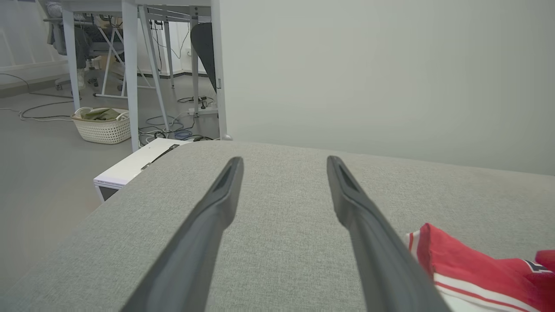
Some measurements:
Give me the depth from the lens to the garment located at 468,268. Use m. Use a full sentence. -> The camera is separated from the garment located at 468,268 by 0.205 m.
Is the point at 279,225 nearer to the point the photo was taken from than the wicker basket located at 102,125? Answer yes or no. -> Yes.
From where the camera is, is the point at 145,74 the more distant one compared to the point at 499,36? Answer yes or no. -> Yes.
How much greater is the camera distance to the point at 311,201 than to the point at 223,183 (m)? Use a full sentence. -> The depth offset of the point at 311,201 relative to the point at 223,183 is 0.251 m.
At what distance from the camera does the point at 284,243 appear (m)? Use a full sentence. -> Measured from the camera, the point at 284,243 is 0.270 m away.
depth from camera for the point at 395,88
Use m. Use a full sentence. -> The distance from the camera to the point at 395,88 comes out to 0.627 m.
